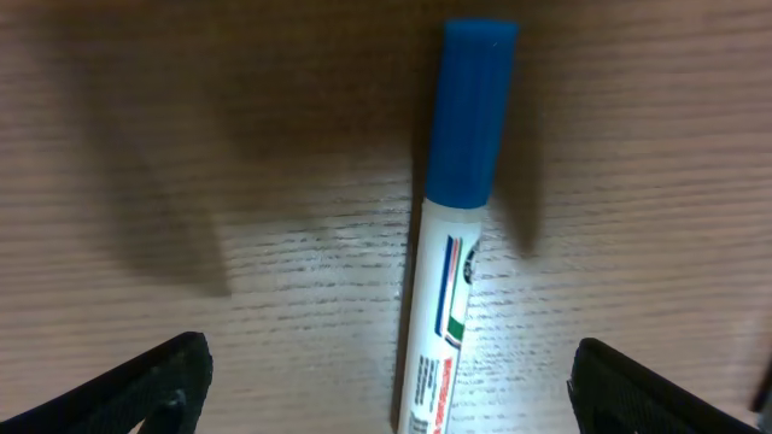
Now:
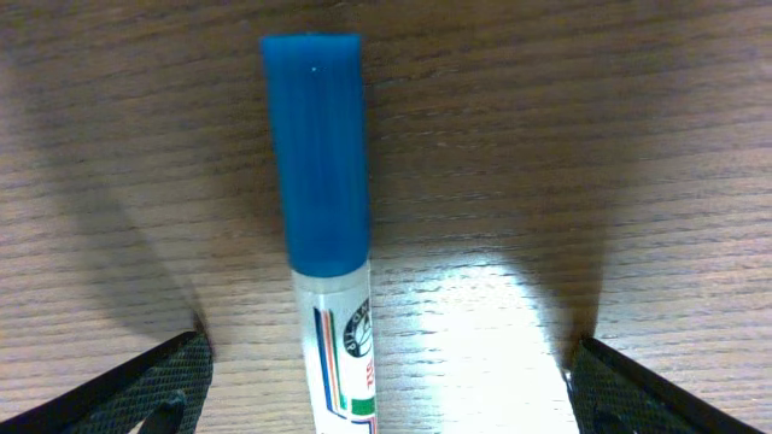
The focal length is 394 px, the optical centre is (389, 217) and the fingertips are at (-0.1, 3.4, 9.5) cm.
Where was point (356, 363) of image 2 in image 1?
[465, 289]
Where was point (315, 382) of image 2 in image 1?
[431, 306]
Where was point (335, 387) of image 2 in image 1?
[448, 311]
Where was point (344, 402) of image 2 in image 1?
[451, 325]
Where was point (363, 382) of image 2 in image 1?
[464, 308]
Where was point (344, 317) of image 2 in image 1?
[468, 246]
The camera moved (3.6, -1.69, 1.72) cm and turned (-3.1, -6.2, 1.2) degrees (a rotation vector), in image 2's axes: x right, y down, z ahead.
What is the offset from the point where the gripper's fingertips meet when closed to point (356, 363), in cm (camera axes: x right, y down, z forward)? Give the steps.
Same point in image 1: (465, 289)
Lens distortion: small
With the camera's turn undone = (465, 289) rotated by (3.1, 6.2, -1.2) degrees = (511, 267)
Disparity in x = 511 - 356 = 155 px
Pixels from centre = 511 - 389 = 122 px
Depth = (focal length * move right - pixels from centre * move ahead) / disparity = (394 * 3.6 - 122 * 1.72) / 155 = (1418.4 - 209.84) / 155 = 1208.56 / 155 = 7.8 cm
Right of the camera = (x - centre x) * depth / focal length = (356 - 389) * 7.8 / 394 = -0.7 cm
Down from the camera = (y - centre y) * depth / focal length = (363 - 217) * 7.8 / 394 = 2.9 cm
From the fingertips = (right, down, depth) - fingertips = (-0.7, 2.9, 7.8) - (-0.1, 3.4, 9.5) = (-0.6, -0.5, -1.7) cm
Between the fingers? maybe
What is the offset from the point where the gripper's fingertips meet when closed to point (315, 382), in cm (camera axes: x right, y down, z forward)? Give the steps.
Same point in image 1: (431, 306)
Lens distortion: small
With the camera's turn undone = (431, 306) rotated by (3.1, 6.2, -1.2) degrees = (476, 284)
Disparity in x = 476 - 315 = 161 px
Pixels from centre = 476 - 389 = 87 px
Depth = (focal length * move right - pixels from centre * move ahead) / disparity = (394 * 3.6 - 87 * 1.72) / 161 = (1418.4 - 149.64) / 161 = 1268.76 / 161 = 7.9 cm
Right of the camera = (x - centre x) * depth / focal length = (315 - 389) * 7.9 / 394 = -1.5 cm
Down from the camera = (y - centre y) * depth / focal length = (382 - 217) * 7.9 / 394 = 3.3 cm
From the fingertips = (right, down, depth) - fingertips = (-1.5, 3.3, 7.9) - (-0.1, 3.4, 9.5) = (-1.4, -0.1, -1.6) cm
Between the fingers? yes
